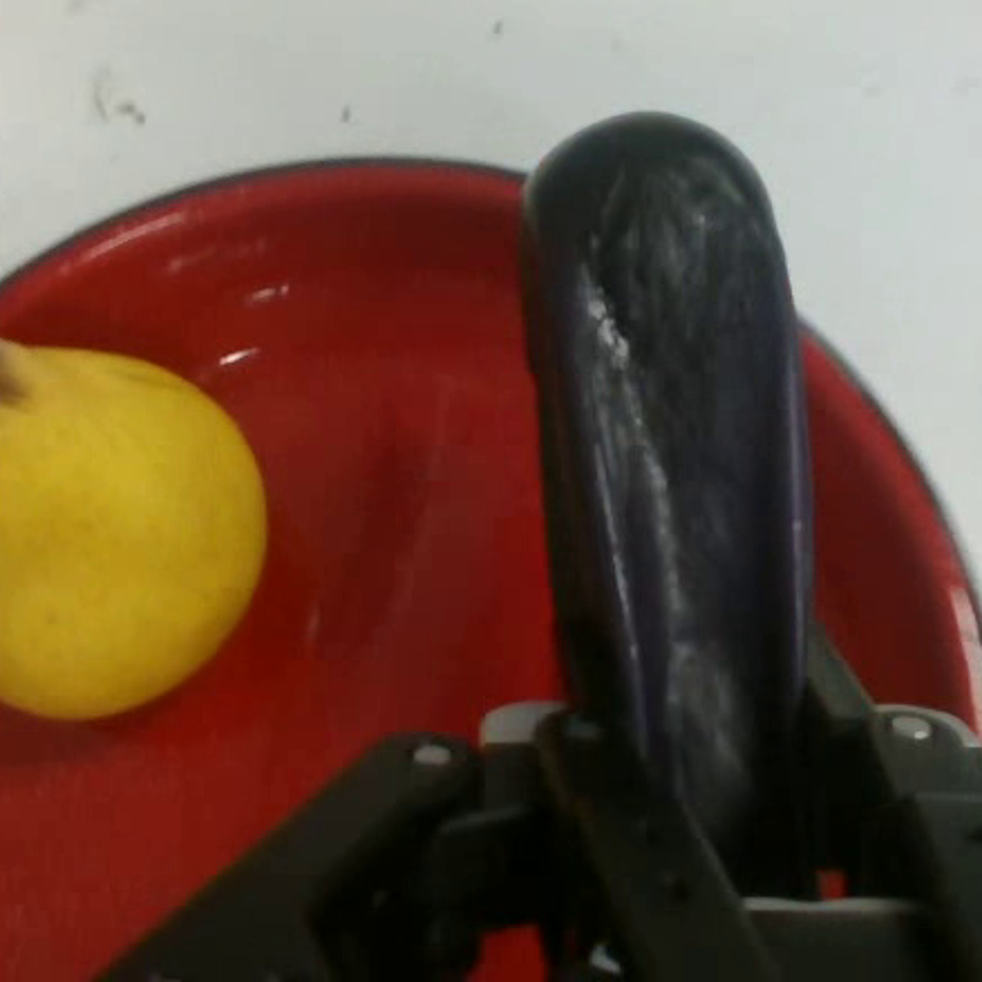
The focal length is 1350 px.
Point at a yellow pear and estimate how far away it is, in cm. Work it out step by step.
Position in the image: (68, 524)
Edge pixels: (6, 703), (59, 347)
Span in the image = sqrt((59 - 6)^2 + (703 - 347)^2) = 360 px
True span: about 7.1 cm
Depth = focal length * true span / span in the image = 1350 * 7.1 / 360 = 26.6 cm
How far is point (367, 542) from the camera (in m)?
0.31
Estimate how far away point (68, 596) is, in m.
0.26
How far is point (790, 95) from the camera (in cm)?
33.8
